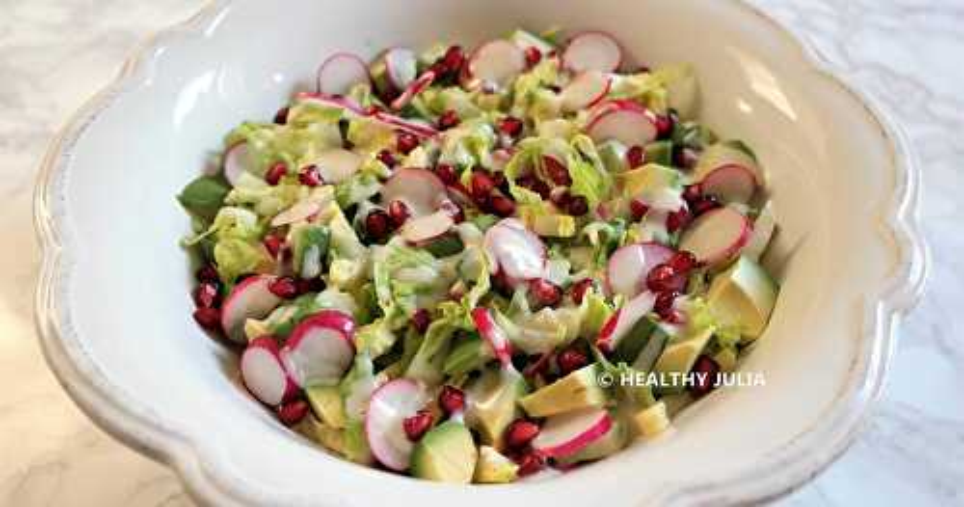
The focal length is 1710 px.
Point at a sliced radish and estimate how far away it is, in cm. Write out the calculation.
Position in the image: (392, 421)
Opposite edges: (386, 465), (401, 378)
Span in the image = √((401 - 386)² + (465 - 378)²) = 88 px
True span ≈ 2.9 cm
Depth = focal length × true span / span in the image = 1710 × 2.9 / 88 = 56.4 cm
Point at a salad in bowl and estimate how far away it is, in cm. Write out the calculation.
Position in the image: (486, 257)
Opposite edges: (197, 274), (770, 234)
Span in the image = √((770 - 197)² + (274 - 234)²) = 574 px
True span ≈ 21.1 cm
Depth = focal length × true span / span in the image = 1710 × 21.1 / 574 = 62.9 cm
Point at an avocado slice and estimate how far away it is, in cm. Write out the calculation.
Position in the image: (567, 394)
Opposite edges: (523, 407), (598, 384)
Span in the image = √((598 - 523)² + (407 - 384)²) = 78 px
True span ≈ 2.6 cm
Depth = focal length × true span / span in the image = 1710 × 2.6 / 78 = 57.0 cm
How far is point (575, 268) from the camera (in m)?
0.634
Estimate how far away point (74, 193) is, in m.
0.597
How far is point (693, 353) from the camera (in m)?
0.585
